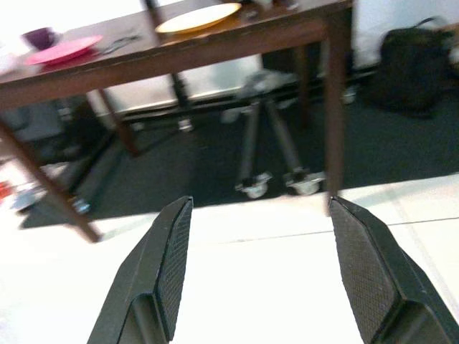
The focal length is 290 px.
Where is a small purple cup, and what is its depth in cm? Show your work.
Position in the image: (39, 36)
Edge pixels: (28, 44), (56, 34)
Size in pixels = sqrt((56 - 28)^2 + (44 - 34)^2) = 30 px
Physical size: about 8.5 cm
Distance from the camera = focal length * physical size / size in pixels = 290 * 8.5 / 30 = 82.2 cm
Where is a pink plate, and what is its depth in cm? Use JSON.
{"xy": [63, 49], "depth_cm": 82.6}
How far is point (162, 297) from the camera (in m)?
0.070
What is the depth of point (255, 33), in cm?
62.8
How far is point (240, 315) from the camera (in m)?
0.803
